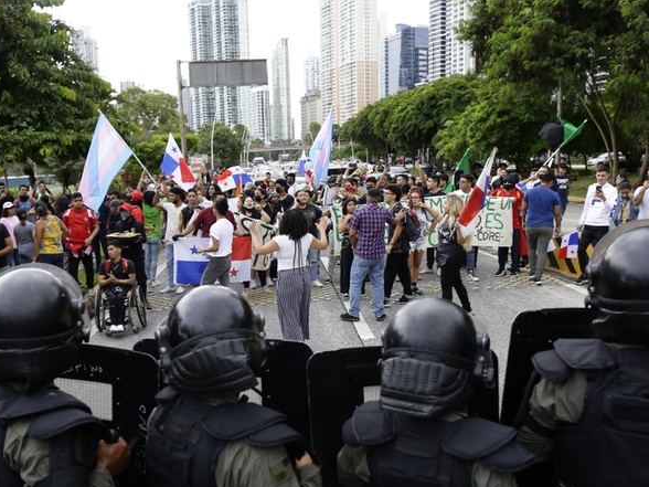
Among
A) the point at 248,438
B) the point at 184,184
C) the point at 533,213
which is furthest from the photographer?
the point at 184,184

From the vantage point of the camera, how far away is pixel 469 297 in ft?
29.5

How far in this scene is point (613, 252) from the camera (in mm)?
2173

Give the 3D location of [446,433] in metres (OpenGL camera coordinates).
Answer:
(0.39, -0.61, -1.98)

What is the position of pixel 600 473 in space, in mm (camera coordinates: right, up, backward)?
(939, -781, -2110)

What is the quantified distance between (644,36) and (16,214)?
16.9 metres

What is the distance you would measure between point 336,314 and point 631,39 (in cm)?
1488

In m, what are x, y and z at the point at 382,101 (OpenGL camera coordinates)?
(6.65, 16.42, -70.77)

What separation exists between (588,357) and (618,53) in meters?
20.0

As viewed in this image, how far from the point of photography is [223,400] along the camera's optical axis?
210cm

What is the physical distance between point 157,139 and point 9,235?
36681 millimetres

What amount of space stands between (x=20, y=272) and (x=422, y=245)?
25.0 feet

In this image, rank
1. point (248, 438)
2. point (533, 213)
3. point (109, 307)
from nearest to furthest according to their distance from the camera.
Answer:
point (248, 438) < point (109, 307) < point (533, 213)

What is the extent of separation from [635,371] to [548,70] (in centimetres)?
2048

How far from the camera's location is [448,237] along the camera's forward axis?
771 centimetres

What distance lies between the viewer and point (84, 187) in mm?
9403

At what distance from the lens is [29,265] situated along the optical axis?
7.77 feet

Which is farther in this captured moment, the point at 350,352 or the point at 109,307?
the point at 109,307

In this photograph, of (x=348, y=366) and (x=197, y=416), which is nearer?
(x=197, y=416)

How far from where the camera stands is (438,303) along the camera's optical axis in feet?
7.14

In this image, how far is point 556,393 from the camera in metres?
2.19

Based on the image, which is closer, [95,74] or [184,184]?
[184,184]

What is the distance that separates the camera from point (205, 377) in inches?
80.4
